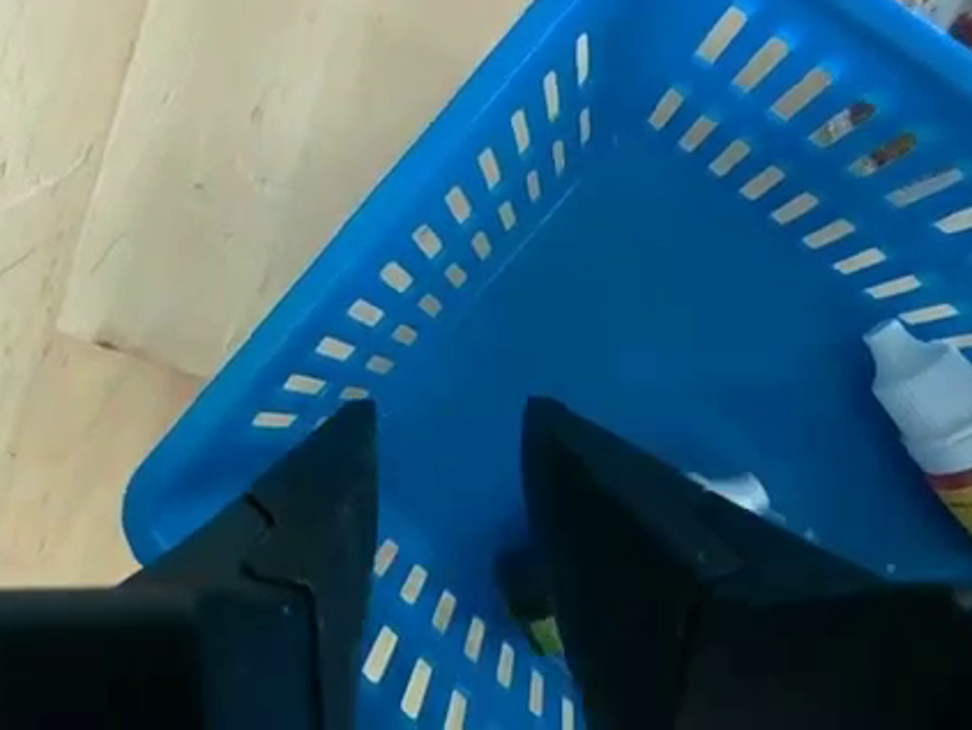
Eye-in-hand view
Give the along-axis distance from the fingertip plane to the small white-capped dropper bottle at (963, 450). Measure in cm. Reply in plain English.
About 1.1 cm.
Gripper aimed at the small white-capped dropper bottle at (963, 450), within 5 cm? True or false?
False
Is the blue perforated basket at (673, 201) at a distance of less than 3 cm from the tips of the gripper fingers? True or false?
False
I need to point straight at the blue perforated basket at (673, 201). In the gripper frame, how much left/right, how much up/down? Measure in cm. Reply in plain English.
It's 4.3 cm right and 2.6 cm up.
